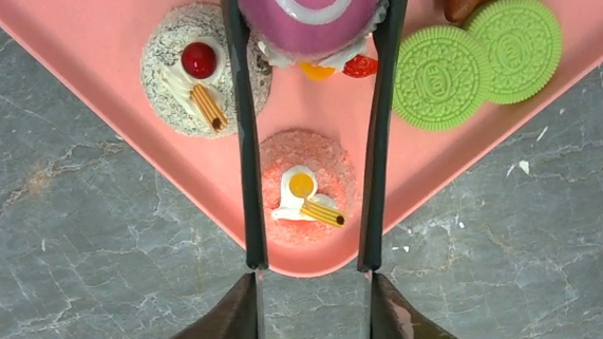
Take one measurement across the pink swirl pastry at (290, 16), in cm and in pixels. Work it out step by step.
Actual size ~ 3.6 cm
Opposite edges: (245, 16), (373, 16)
Size in the image = 373 - 245 = 128 px
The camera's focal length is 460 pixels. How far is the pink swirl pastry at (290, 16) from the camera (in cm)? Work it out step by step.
Depth = focal length * actual size / size in the image = 460 * 3.6 / 128 = 12.9 cm
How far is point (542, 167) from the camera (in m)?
0.228
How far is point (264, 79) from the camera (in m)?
0.196
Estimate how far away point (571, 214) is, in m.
0.239
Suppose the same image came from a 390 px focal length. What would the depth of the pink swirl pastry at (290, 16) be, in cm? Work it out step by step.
Depth = focal length * actual size / size in the image = 390 * 3.6 / 128 = 11.0 cm
